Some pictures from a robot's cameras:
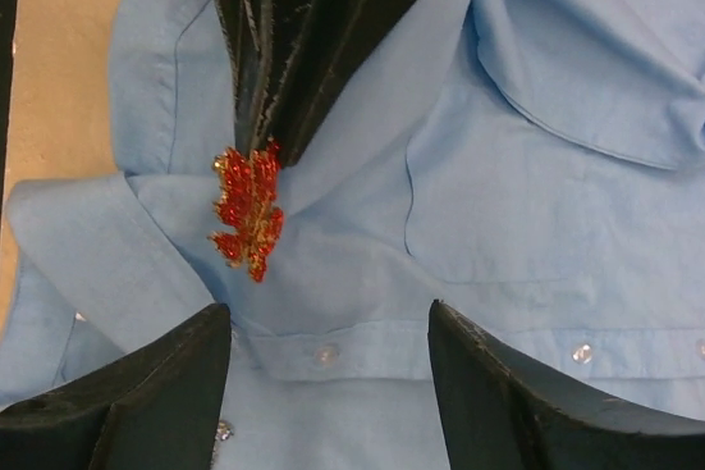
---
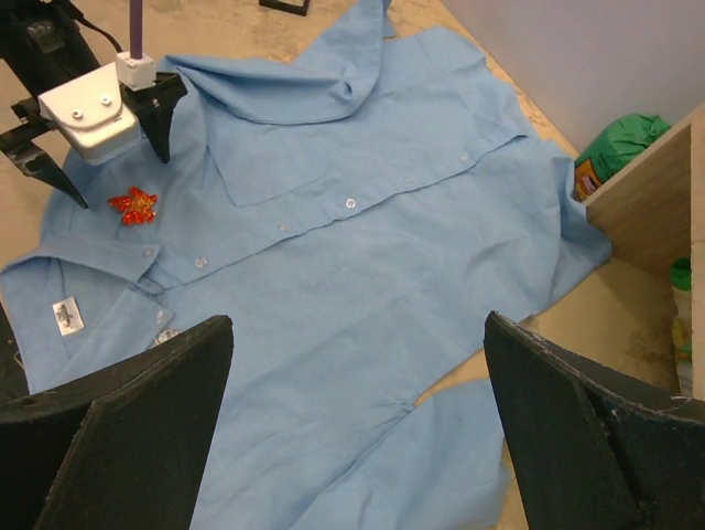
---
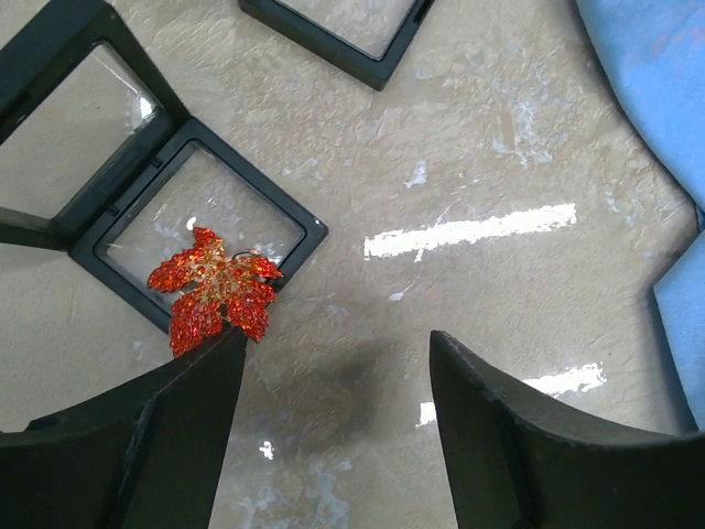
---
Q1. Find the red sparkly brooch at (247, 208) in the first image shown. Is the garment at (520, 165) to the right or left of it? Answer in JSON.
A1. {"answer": "right"}

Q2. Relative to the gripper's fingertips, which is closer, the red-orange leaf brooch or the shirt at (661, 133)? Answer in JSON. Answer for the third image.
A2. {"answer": "red-orange leaf brooch"}

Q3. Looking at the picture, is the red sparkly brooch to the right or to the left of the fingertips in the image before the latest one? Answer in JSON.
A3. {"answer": "left"}

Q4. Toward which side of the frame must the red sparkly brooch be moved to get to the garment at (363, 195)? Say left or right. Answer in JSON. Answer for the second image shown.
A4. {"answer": "right"}

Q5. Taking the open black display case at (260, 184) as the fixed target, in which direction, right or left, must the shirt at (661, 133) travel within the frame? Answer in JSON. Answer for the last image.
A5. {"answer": "left"}

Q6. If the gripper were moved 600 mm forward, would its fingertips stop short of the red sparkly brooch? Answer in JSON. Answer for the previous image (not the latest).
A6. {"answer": false}

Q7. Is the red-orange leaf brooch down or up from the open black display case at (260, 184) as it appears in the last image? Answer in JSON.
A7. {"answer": "down"}

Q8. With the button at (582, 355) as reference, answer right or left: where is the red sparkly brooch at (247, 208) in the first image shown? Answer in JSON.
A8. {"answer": "left"}

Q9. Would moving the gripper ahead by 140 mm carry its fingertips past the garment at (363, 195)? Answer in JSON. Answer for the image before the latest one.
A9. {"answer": false}

